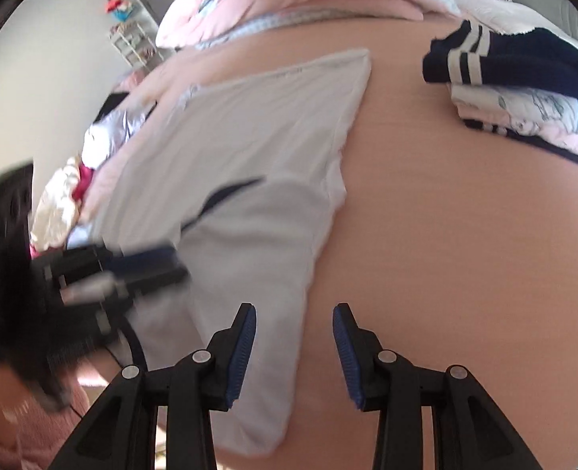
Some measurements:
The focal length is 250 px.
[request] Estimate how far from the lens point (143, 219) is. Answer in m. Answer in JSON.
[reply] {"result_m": 0.266}
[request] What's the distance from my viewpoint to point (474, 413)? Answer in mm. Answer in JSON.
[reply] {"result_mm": 42}
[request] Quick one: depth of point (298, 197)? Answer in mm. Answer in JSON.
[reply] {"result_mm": 173}
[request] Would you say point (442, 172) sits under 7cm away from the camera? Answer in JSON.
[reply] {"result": false}
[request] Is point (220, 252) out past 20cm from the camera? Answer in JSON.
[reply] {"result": false}
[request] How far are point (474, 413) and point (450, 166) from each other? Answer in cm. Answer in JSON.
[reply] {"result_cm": 19.0}
